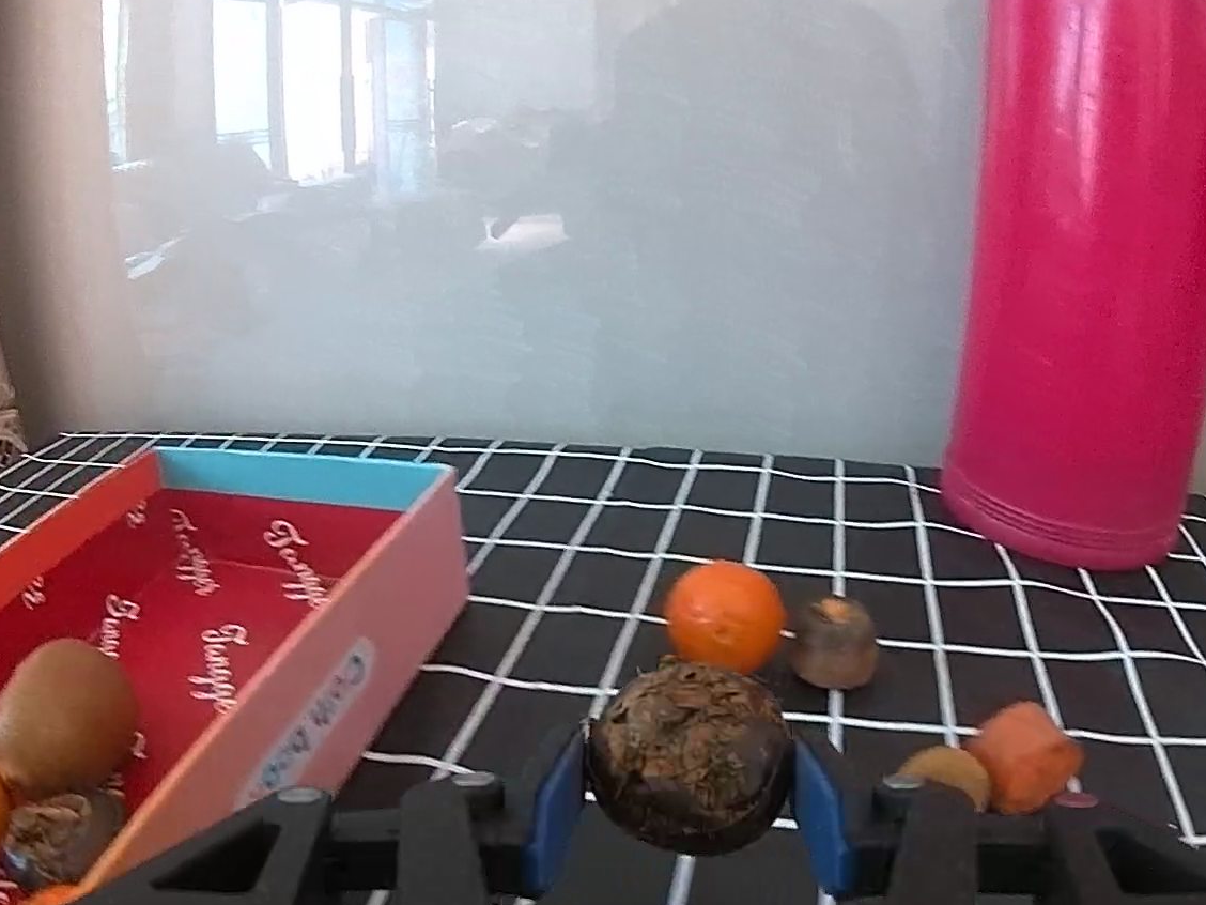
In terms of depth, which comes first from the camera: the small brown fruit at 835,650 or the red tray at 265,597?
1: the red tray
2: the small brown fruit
2
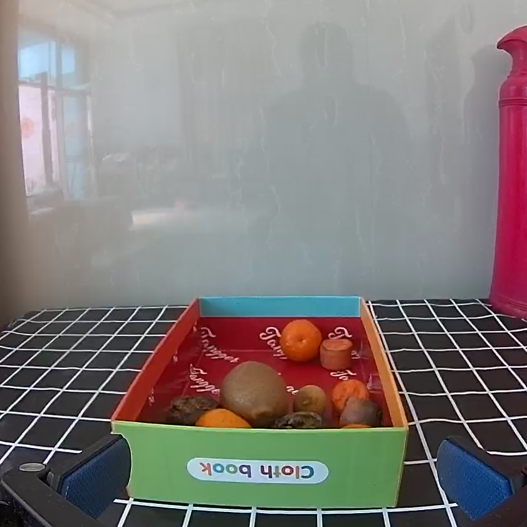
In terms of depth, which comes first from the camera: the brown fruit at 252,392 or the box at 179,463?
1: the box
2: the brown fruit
1
